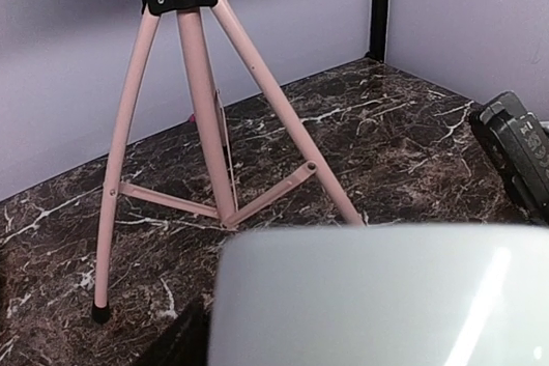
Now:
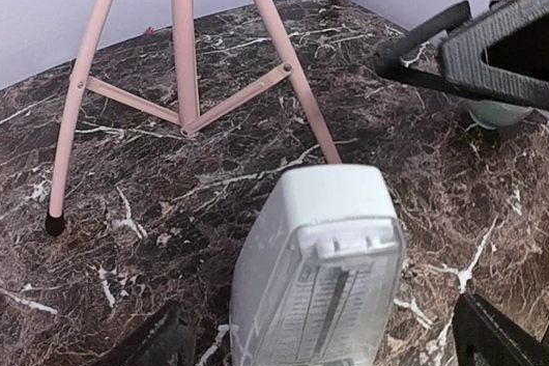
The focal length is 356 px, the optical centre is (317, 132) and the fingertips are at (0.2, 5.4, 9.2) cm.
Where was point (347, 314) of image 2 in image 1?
out of view
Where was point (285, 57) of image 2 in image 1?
[309, 154]
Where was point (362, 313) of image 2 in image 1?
out of view
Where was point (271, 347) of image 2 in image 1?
out of view
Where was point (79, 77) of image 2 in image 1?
[111, 187]
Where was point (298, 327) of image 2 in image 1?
out of view
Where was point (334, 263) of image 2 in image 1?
out of view
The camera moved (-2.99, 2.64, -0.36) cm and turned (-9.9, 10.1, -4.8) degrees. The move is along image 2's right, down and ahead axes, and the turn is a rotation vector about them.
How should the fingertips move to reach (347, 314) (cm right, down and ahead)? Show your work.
Match in image 1: out of view, so can't triangulate
Depth ≈ 13.9 cm
Right of the camera ≈ 1.3 cm
Down from the camera ≈ 7.8 cm
Offset = (right, down, depth) - fingertips = (1.3, 7.8, 13.9) - (0.2, 5.4, 9.2) = (1.1, 2.4, 4.7) cm
Between the fingers? no
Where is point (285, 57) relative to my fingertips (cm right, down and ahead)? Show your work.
Match in image 1: (309, 154)
Lens distortion: small
Corrected for the turn = (309, 154) rotated by (9.9, -10.1, 4.8) degrees = (246, 89)
Shift in x = 246 - 285 = -39 px
Pixels from centre = 246 - 317 = -71 px
Depth = (focal length · move right - pixels from centre · move ahead) / shift = (356 · (-2.99) - (-71) · (-0.36)) / (-39) = (-1064.44 - 25.56) / (-39) = -1090 / (-39) = 27.9 cm
Right of the camera = (x - centre x) · depth / focal length = (285 - 317) · 27.9 / 356 = -2.5 cm
Down from the camera = (y - centre y) · depth / focal length = (57 - 132) · 27.9 / 356 = -5.9 cm
Offset = (right, down, depth) - fingertips = (-2.5, -5.9, 27.9) - (0.2, 5.4, 9.2) = (-2.7, -11.3, 18.7) cm
Between the fingers? no
